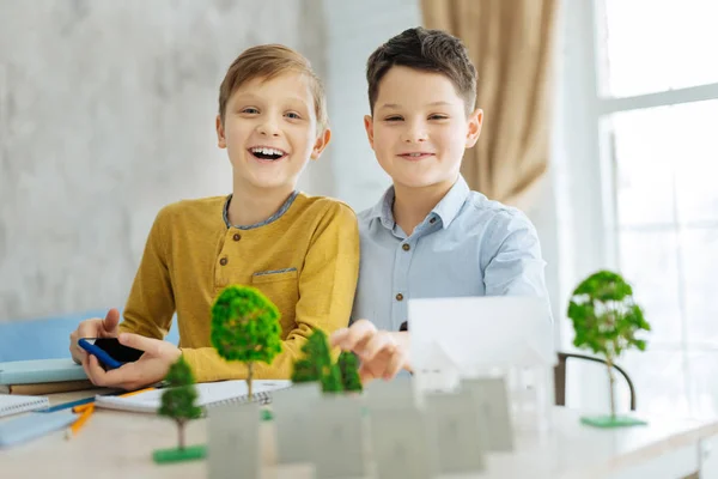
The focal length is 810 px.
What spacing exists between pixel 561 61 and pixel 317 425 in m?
2.61

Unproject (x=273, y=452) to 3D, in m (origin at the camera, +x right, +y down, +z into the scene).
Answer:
(-0.08, 0.20, 0.78)

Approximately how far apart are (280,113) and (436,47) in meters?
0.31

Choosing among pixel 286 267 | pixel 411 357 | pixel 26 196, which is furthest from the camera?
pixel 26 196

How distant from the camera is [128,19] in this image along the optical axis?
10.1 ft

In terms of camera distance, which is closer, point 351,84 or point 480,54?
point 480,54

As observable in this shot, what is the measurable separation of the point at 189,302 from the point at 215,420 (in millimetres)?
887

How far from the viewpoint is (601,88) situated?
3035 mm

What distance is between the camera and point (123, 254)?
3.00 meters

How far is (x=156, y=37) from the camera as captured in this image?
3.16 metres

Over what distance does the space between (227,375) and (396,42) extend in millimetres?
721

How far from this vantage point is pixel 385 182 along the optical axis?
3.63 metres

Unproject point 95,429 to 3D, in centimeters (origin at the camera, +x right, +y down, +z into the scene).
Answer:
(-31, 22, 96)

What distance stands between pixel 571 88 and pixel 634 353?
1.02m

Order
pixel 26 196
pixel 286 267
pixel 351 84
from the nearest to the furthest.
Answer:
1. pixel 286 267
2. pixel 26 196
3. pixel 351 84

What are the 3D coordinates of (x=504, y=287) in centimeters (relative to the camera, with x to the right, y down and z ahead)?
(24, 8, 135)

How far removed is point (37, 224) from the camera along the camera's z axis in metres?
2.74

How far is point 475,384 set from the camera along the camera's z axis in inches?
30.0

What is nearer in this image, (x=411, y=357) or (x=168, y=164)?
(x=411, y=357)

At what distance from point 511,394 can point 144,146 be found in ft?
8.20

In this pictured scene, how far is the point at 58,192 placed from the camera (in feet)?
9.15

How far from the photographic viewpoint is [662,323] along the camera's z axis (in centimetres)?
289

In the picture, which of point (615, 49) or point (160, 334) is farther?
point (615, 49)
